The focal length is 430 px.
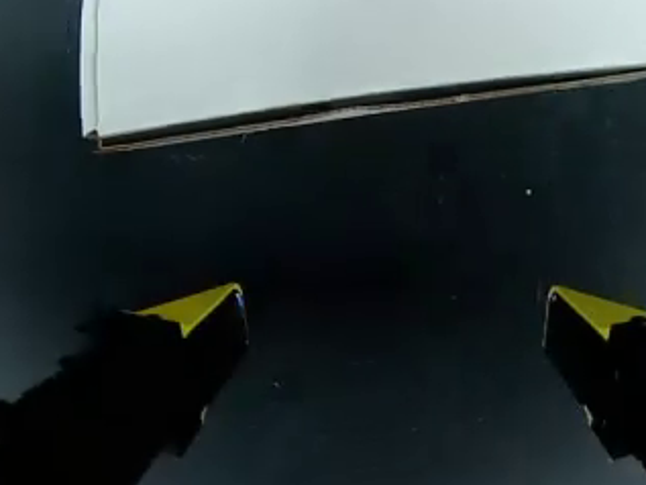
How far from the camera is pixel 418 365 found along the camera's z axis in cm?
15.9

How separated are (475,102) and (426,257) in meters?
0.059

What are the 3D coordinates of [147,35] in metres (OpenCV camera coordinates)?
(-0.054, -0.057, 0.110)

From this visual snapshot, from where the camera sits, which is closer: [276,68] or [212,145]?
[276,68]

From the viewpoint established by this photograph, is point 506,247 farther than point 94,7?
Yes

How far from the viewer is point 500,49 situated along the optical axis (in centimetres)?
10.3

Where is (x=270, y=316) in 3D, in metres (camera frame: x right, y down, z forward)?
(-0.020, 0.028, 0.160)

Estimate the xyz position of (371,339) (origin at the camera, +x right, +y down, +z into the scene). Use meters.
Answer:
(0.017, 0.037, 0.158)

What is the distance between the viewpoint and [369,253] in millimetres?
153

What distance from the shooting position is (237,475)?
0.573 ft

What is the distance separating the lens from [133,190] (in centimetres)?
15.7

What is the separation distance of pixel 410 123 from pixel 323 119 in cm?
3.1

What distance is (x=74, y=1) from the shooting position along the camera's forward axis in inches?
5.78

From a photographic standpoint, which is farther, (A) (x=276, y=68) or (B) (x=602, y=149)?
(B) (x=602, y=149)

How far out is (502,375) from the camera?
158mm

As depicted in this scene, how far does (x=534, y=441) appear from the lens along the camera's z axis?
0.163m

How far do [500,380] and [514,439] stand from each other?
3.4 cm

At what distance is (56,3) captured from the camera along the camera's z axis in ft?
0.485

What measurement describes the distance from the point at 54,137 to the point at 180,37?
0.091 meters

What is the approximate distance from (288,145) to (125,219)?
7.2 centimetres

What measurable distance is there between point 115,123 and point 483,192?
0.126m
